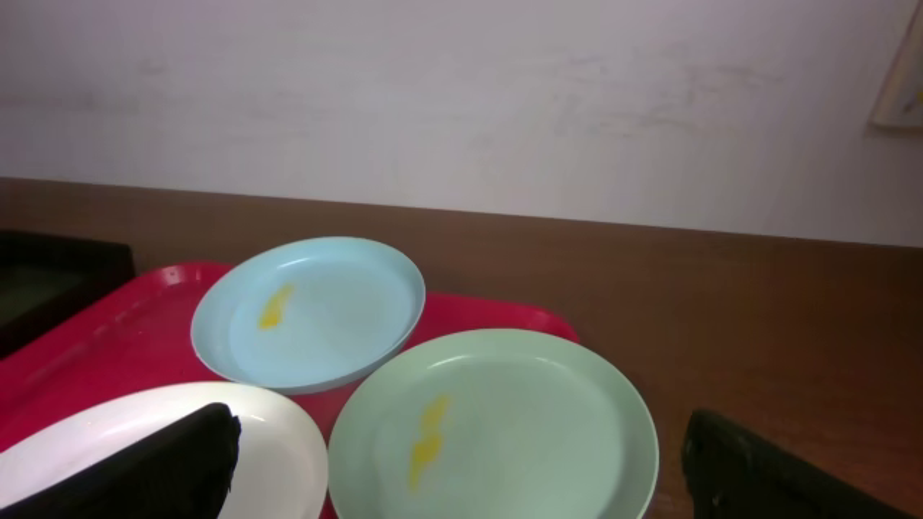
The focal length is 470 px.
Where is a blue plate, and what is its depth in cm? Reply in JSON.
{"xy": [306, 317], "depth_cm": 40.0}
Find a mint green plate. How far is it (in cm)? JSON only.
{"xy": [495, 427], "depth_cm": 29.8}
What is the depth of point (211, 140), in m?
0.66
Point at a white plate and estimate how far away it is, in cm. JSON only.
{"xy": [280, 473], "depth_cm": 27.3}
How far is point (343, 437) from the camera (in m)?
0.28
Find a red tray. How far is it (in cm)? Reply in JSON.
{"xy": [117, 352], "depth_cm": 37.4}
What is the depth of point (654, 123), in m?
0.55
